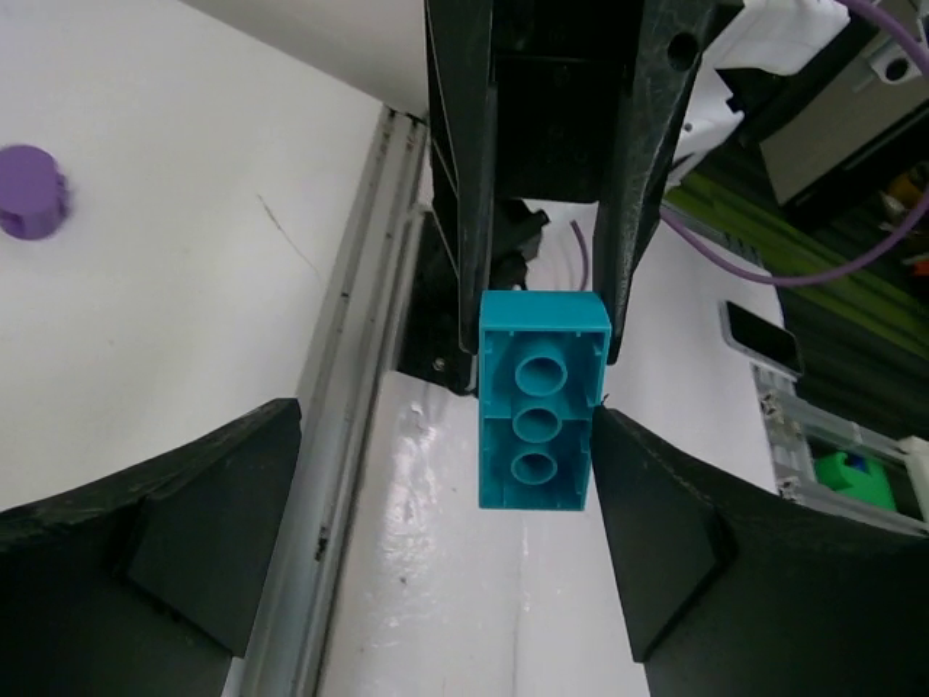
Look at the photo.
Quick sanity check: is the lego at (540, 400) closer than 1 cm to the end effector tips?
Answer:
No
